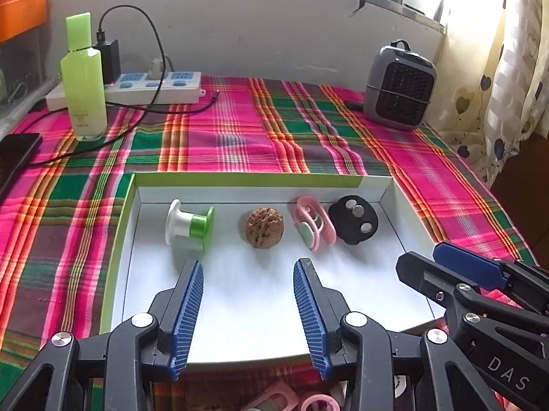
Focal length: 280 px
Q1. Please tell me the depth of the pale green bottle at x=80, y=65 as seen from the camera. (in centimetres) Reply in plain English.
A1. The distance between the lens and the pale green bottle at x=80, y=65 is 24.0 centimetres.

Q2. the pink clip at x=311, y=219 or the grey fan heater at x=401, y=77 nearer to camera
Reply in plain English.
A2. Depth-wise, of the pink clip at x=311, y=219 and the grey fan heater at x=401, y=77, the nearer is the pink clip.

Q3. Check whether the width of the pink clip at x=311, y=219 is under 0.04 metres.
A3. yes

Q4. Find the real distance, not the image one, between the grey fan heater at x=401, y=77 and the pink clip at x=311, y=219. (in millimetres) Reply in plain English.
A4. The pink clip at x=311, y=219 lies at a distance from the grey fan heater at x=401, y=77 of about 309 millimetres.

